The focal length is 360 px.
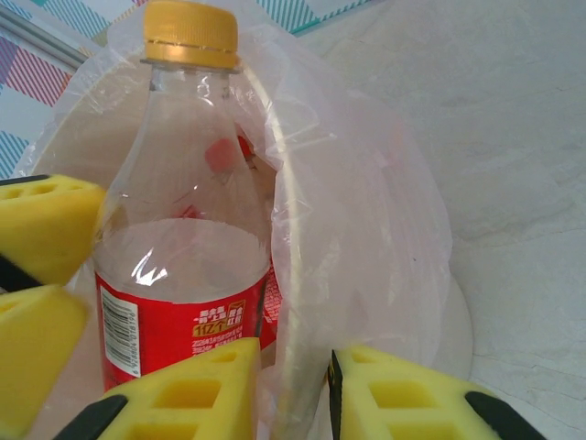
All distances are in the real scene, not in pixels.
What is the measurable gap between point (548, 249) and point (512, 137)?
0.115 metres

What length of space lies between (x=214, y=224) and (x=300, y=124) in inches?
2.02

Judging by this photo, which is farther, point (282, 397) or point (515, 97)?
point (515, 97)

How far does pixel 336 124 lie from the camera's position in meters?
0.106

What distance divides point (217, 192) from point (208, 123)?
0.97 inches

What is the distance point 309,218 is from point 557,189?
0.323m

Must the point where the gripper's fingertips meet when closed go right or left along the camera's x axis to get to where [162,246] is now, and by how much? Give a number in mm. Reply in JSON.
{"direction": "left", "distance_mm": 46}

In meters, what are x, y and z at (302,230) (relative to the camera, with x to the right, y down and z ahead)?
(0.003, 0.002, 0.088)

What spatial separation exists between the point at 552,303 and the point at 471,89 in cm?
23.1

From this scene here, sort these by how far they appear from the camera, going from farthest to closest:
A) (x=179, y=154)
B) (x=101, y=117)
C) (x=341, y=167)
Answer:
(x=101, y=117) > (x=179, y=154) > (x=341, y=167)

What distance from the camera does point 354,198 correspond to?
103 mm

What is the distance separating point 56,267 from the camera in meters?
0.168

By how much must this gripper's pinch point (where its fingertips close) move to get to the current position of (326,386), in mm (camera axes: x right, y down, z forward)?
(8, 6, -4)

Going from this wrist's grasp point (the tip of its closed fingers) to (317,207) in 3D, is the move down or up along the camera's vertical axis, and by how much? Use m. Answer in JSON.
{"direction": "up", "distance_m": 0.039}

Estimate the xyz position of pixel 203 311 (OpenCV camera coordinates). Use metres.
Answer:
(-0.029, 0.031, 0.125)

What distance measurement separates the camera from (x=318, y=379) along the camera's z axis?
0.085m

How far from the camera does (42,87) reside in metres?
0.732

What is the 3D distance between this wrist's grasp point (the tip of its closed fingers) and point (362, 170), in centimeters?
5.6

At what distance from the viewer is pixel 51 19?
2.232 feet

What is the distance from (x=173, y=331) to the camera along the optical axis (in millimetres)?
125

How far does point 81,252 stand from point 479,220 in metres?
0.333

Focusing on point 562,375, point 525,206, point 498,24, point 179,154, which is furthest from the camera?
point 498,24

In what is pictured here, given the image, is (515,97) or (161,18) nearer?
(161,18)

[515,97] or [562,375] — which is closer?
[562,375]

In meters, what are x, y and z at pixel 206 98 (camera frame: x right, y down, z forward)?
(-0.028, -0.042, 0.124)

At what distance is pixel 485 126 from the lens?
366mm

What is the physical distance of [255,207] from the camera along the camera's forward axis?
0.143m
